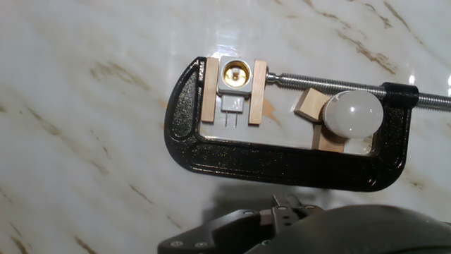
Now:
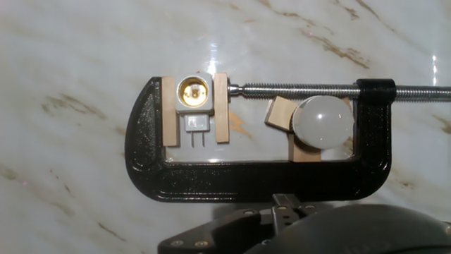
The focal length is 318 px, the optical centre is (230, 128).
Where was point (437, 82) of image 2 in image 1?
out of view
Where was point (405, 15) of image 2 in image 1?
[433, 30]
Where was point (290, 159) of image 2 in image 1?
[314, 147]
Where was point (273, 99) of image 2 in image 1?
[306, 91]
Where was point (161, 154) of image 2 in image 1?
[197, 128]
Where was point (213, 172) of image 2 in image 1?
[242, 151]
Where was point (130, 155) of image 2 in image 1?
[169, 126]
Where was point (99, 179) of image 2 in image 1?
[136, 145]
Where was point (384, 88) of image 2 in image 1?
[408, 93]
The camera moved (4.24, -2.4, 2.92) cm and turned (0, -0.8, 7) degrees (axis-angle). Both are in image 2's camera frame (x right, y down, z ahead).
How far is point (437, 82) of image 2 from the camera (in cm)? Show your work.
In image 1: out of view, so can't triangulate
Depth ~ 37.5 cm
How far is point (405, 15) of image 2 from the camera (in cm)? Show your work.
In image 1: (433, 30)
Lens distortion: small
Corrected for the turn = (433, 30) rotated by (0, 0.8, -7) degrees = (426, 5)
Disparity in x = 426 - 405 = 21 px
Pixels from centre = 426 - 230 = 196 px
Depth = (focal length * move right - pixels from centre * move ahead) / disparity = (318 * 4.24 - 196 * 2.92) / 21 = (1348.32 - 572.32) / 21 = 776 / 21 = 37.0 cm
